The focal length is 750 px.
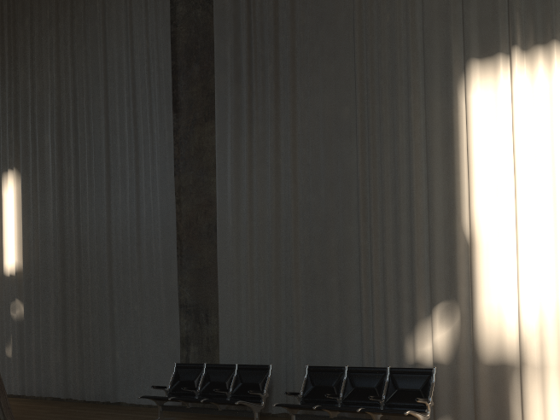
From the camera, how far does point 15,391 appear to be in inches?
570

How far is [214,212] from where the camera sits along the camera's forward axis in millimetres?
11785

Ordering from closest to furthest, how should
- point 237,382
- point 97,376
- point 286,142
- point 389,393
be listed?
1. point 389,393
2. point 237,382
3. point 286,142
4. point 97,376

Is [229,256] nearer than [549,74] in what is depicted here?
No

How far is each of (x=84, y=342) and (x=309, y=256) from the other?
5.06m

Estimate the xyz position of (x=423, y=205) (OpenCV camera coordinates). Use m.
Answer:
(1.80, -0.06, 9.36)

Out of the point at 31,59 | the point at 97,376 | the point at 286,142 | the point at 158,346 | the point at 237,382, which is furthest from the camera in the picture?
the point at 31,59

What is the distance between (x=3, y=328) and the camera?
1493 centimetres

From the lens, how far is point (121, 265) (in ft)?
41.9

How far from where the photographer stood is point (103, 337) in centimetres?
1298

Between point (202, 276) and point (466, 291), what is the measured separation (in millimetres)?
4559

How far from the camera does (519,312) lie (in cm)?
829

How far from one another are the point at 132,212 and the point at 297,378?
430 centimetres

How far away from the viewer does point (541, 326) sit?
8173 millimetres

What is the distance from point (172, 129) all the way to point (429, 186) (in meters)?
4.80

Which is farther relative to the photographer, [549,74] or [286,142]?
[286,142]

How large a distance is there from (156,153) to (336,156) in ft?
11.7

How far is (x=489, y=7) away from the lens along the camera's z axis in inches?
355

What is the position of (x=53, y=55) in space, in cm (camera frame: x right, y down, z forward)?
(-408, -276, 1438)

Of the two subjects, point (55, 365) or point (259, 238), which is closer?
point (259, 238)

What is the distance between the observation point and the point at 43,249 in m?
14.2

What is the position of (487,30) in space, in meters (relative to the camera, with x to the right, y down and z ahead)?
(2.44, -2.10, 9.01)

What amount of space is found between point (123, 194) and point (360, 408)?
21.4ft
